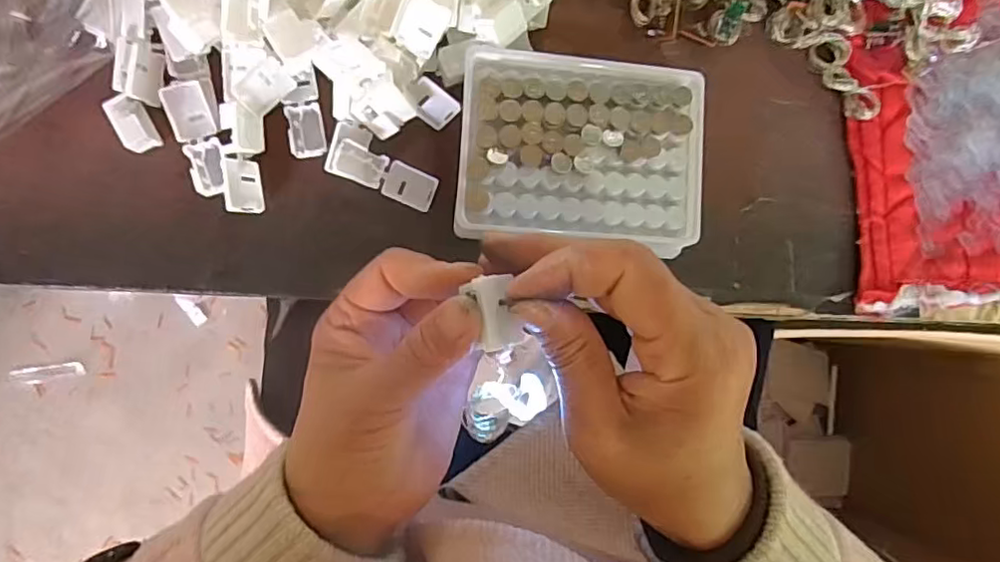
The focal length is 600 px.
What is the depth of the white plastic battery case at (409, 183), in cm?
32.8
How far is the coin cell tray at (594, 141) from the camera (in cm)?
33.0
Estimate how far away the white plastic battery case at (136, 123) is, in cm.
30.4
